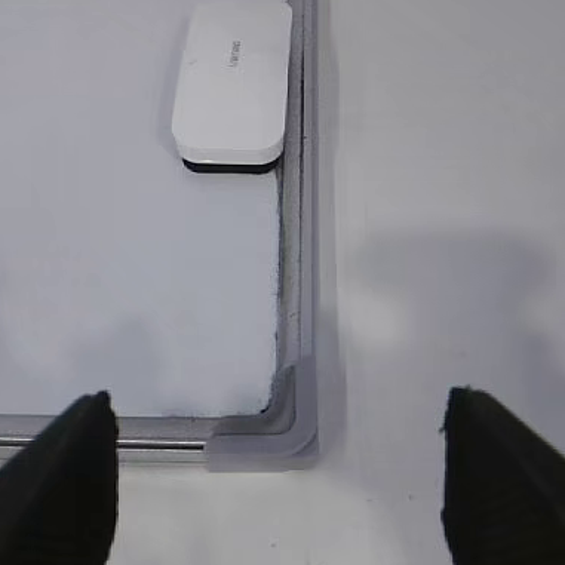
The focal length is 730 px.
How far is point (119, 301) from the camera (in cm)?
35.5
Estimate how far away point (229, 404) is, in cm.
32.0
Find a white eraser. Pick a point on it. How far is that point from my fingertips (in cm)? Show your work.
Where the fingertips would meet: pixel (276, 436), depth ≈ 12.1 cm
White eraser: pixel (229, 122), depth ≈ 39.1 cm
Forward = object depth − fingertip depth = 39.1 − 12.1 = 27.0 cm
Right of the fingertips ≈ -2.8 cm
Down from the fingertips ≈ -11.2 cm
Total distance = √(forward² + right² + down²) = √(27.0² + (-2.8)² + (-11.2)²) = 29.4 cm
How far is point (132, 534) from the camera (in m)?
0.293
